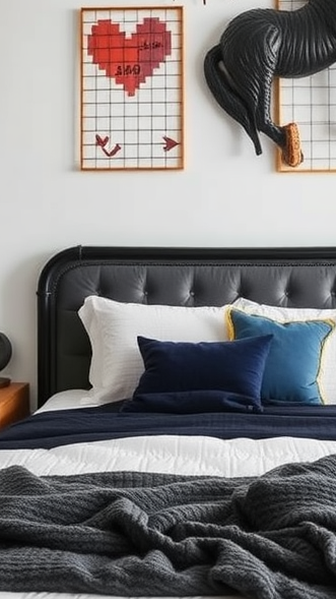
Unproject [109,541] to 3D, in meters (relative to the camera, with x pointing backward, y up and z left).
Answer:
(-1.75, -0.45, 0.11)

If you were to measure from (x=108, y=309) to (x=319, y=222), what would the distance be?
919mm

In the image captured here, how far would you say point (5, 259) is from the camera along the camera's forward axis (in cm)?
372

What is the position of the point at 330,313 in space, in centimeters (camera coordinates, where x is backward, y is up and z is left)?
(-330, -5, -59)

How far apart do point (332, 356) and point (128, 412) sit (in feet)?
2.42

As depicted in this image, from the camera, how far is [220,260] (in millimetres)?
3548

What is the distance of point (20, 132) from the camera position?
3.67 metres

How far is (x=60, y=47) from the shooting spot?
3632 mm

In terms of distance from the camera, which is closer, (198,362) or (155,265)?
(198,362)

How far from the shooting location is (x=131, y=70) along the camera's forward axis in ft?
11.8

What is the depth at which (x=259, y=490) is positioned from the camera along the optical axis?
71.8 inches

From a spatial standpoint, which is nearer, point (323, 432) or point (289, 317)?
point (323, 432)

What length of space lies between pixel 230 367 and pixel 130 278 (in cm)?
74

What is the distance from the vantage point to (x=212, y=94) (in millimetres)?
3567

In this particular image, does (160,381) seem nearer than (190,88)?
Yes

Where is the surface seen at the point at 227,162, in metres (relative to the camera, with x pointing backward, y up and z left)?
(-3.61, 0.55, -0.24)

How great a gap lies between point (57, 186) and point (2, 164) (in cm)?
24

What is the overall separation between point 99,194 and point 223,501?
1.98 metres

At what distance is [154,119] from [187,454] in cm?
161

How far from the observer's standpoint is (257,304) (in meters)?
3.40

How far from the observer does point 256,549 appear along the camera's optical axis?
1657 mm
